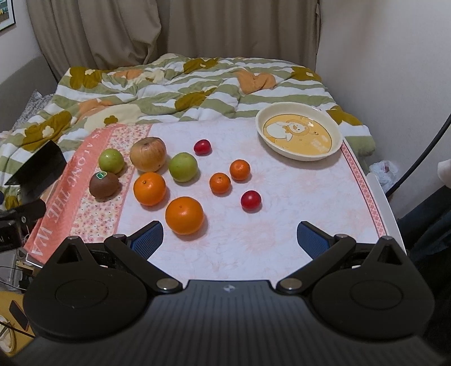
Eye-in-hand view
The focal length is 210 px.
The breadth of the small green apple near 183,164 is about 5.1 centimetres.
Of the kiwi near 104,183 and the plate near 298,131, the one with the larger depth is the plate.
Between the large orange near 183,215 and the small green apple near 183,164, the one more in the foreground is the large orange.
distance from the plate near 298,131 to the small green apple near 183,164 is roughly 27.6 centimetres
